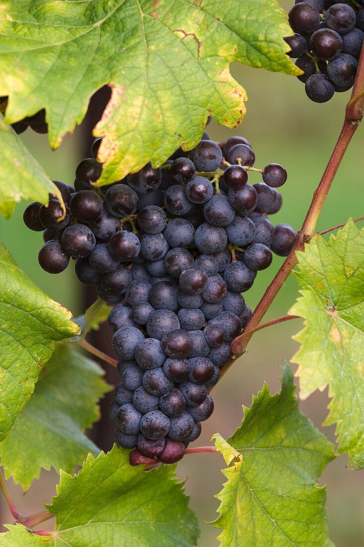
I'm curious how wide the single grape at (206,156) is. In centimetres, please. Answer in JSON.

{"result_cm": 1.6}

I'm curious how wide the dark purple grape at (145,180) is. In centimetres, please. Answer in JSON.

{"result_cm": 1.6}

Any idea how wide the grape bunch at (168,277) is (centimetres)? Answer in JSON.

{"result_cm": 10.0}

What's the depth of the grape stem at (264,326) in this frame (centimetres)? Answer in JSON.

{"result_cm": 41.6}

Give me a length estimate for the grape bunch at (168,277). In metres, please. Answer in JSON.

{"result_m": 0.148}

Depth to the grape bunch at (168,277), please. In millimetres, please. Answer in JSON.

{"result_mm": 418}

